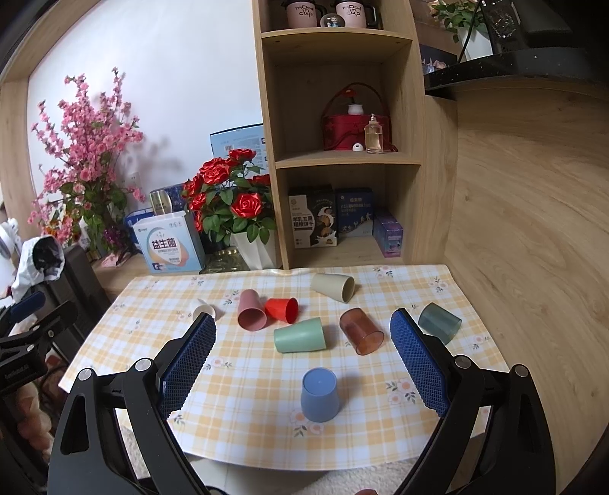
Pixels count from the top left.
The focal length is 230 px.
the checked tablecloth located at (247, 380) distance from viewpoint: 16.8 inches
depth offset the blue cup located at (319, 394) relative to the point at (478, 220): -7.5 inches
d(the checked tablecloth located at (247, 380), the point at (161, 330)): 12.4 inches
